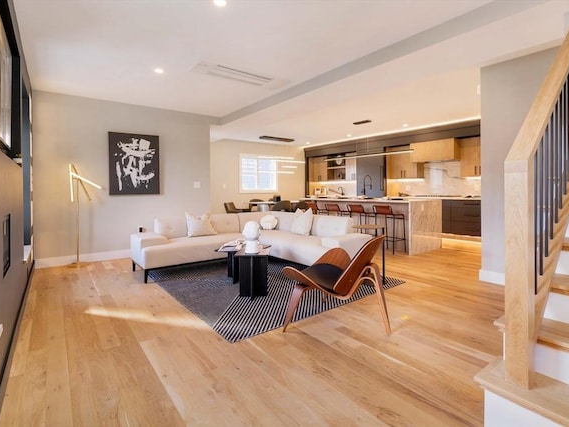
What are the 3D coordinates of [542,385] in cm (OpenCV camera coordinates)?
(102, 68, 125)

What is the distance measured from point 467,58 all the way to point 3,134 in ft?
13.0

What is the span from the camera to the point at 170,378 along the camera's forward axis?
195 centimetres

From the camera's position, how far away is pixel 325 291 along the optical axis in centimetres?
247

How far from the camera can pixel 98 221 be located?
17.7ft

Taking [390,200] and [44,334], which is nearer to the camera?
[44,334]

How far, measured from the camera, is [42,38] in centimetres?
325

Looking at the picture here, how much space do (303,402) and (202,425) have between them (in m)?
0.52

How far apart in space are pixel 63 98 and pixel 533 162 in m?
6.05

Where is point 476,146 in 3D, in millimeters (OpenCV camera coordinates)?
(4316, -1504, 7173)

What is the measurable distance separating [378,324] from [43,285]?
3.93 meters

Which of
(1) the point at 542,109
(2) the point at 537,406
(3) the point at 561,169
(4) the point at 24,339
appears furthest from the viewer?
(4) the point at 24,339

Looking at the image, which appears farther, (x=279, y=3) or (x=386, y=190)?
(x=386, y=190)

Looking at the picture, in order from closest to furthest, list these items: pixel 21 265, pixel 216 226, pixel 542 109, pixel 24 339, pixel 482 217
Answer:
pixel 542 109 < pixel 24 339 < pixel 21 265 < pixel 482 217 < pixel 216 226

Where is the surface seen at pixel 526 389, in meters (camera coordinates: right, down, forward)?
(0.93, 0.67, 1.22)

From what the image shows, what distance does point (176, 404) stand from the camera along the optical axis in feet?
5.61

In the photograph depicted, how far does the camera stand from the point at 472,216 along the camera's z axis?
685 centimetres

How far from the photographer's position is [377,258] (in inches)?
211

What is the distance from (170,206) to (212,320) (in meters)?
3.81

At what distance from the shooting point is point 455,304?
3119mm

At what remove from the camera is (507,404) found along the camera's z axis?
123 centimetres

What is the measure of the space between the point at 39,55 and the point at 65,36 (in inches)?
30.3

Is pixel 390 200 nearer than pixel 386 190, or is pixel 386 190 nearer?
pixel 390 200
